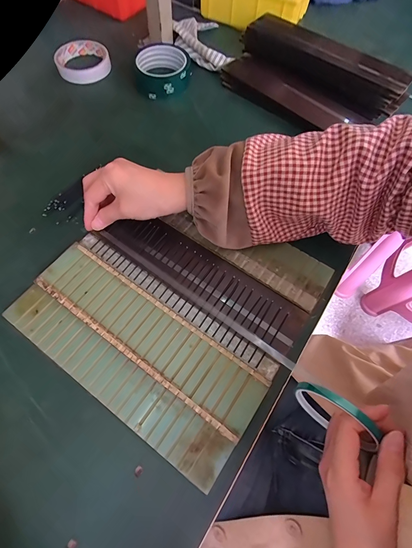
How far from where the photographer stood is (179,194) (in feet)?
0.956

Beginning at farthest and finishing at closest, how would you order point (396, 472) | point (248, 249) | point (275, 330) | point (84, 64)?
point (84, 64), point (248, 249), point (275, 330), point (396, 472)

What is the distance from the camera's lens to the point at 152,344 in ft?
0.919

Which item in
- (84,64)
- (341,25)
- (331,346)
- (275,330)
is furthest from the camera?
(341,25)

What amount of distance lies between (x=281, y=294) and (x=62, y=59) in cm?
51.9

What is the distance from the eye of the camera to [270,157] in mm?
266

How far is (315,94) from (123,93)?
30.3 centimetres

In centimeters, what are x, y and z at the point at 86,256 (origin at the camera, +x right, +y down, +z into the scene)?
(-13.8, -2.0, 31.8)

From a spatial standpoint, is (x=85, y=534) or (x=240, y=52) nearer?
(x=85, y=534)

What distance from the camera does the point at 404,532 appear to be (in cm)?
18.1

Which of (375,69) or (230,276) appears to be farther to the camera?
(375,69)

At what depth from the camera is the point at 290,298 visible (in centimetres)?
30.9

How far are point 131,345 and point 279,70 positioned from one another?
18.39 inches

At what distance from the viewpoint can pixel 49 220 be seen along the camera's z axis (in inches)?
13.73

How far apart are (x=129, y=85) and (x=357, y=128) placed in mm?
371

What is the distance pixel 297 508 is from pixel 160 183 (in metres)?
0.392

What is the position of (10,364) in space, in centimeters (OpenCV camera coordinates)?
(-19.6, 9.1, 27.7)

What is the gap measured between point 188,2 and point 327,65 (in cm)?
33.5

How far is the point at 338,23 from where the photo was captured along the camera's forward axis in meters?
0.558

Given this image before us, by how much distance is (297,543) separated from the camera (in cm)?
30.4

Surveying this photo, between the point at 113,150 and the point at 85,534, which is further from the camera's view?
the point at 113,150

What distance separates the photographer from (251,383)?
0.264m

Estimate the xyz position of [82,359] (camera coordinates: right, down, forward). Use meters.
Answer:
(-0.124, 0.086, 0.277)
